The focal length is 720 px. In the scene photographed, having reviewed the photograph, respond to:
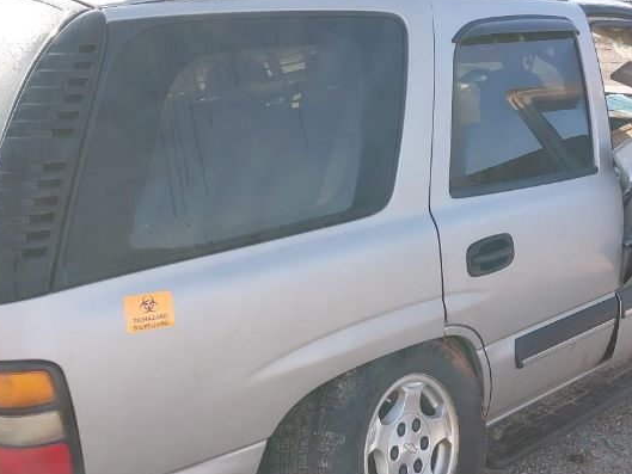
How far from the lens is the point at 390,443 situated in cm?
228

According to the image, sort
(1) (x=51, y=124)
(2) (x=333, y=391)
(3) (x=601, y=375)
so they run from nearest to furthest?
(1) (x=51, y=124) < (2) (x=333, y=391) < (3) (x=601, y=375)

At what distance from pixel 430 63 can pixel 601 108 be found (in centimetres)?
103

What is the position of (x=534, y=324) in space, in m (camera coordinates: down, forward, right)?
(0.33, 2.69, 0.83)

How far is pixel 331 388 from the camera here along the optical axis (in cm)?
212

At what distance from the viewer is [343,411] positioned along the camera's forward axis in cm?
211

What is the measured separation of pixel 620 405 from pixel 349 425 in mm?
2090

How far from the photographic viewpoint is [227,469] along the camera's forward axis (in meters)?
1.95

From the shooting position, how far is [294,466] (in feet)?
6.87

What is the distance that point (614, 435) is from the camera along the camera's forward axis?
3.31 m

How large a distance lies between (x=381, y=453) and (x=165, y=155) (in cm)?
114

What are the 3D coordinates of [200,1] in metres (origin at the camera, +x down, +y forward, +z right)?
(-0.60, 1.92, -0.29)

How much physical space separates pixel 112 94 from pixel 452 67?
1151 mm

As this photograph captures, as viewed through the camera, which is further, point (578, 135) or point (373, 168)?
point (578, 135)

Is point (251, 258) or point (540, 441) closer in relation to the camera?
point (251, 258)

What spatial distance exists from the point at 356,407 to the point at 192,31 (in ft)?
3.72

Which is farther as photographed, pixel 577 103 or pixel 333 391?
pixel 577 103

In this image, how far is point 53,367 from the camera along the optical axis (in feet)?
5.36

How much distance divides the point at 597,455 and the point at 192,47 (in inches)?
98.5

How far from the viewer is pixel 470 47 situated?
2502 mm

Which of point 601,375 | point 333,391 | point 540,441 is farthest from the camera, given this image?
point 601,375

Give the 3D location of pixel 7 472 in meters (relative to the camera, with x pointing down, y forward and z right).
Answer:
(0.54, 1.70, -0.71)

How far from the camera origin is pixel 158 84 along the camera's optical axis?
1805 millimetres
